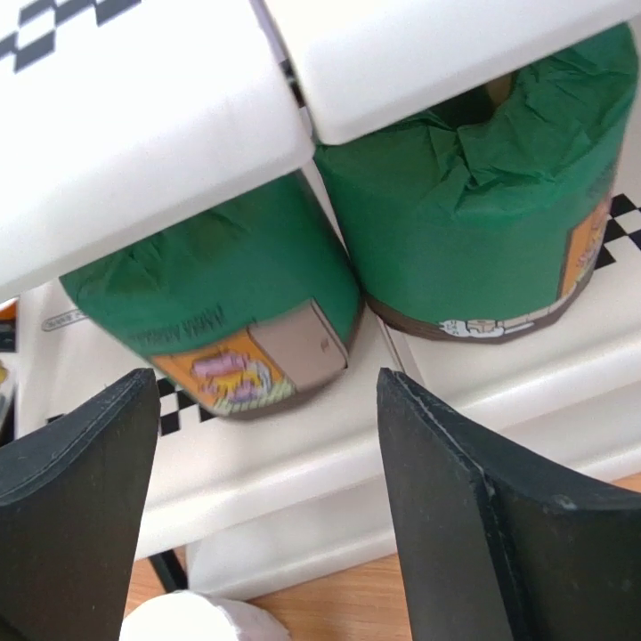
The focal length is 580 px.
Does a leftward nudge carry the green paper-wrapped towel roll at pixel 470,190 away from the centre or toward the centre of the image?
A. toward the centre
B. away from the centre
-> A
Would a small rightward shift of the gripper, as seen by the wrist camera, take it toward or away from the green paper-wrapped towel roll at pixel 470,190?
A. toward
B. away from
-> A
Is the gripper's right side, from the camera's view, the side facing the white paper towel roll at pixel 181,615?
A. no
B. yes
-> A
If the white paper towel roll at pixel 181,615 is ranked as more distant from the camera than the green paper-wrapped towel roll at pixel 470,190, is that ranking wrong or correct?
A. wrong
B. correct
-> B
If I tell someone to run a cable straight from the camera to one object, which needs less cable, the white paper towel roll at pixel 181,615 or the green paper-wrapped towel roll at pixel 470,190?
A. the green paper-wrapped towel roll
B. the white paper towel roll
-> A
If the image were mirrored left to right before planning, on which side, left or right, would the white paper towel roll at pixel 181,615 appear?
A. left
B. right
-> B
